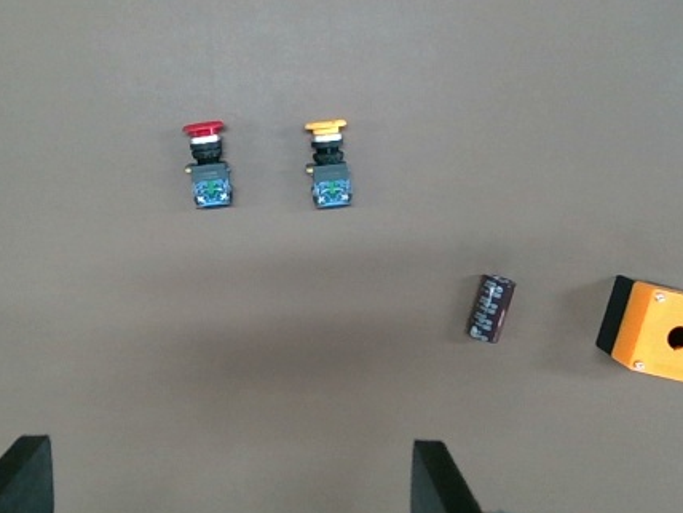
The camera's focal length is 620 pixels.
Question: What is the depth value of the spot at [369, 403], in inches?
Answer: 25 in.

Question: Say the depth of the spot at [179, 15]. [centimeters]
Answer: 55 cm.

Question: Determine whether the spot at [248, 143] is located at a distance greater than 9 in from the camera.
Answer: Yes.

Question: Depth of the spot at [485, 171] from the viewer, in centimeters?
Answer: 61 cm.

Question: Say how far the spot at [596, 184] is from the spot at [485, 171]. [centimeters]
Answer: 11 cm.

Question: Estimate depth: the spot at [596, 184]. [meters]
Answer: 0.62 m.

